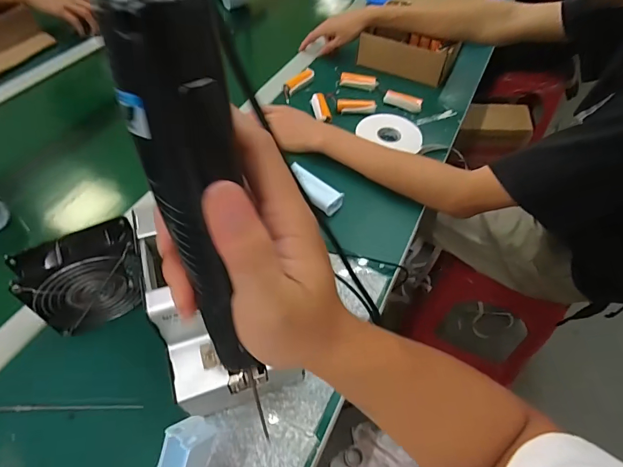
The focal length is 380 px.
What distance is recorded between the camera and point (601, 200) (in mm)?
749

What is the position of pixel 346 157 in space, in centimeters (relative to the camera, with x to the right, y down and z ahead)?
(5.7, -12.5, 63.4)

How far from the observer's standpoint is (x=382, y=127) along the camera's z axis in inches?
27.20

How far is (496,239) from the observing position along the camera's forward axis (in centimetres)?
76.0

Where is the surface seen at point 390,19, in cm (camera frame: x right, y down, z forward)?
(16.2, -43.9, 78.6)

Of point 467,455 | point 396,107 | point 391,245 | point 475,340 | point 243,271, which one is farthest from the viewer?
point 475,340

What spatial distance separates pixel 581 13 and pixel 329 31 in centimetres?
46.0

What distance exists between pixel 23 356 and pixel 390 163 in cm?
54.2

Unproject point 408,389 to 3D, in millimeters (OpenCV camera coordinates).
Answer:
(66, 106, 263)

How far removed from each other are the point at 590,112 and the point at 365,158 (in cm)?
44.2

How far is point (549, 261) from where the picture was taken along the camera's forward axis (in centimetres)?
76.4

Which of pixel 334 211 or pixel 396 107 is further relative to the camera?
pixel 396 107

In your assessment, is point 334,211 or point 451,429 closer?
point 451,429

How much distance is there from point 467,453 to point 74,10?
3.603 ft

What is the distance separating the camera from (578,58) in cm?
69.1

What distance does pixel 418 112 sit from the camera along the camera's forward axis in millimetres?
749

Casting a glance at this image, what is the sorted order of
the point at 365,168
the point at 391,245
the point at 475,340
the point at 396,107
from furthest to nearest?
the point at 475,340, the point at 396,107, the point at 365,168, the point at 391,245

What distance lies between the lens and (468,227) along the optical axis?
2.604ft

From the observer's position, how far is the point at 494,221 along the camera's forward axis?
752 millimetres

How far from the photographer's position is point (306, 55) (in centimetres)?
87.2

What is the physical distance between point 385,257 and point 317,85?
431mm

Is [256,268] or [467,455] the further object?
[467,455]

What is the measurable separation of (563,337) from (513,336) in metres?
0.363
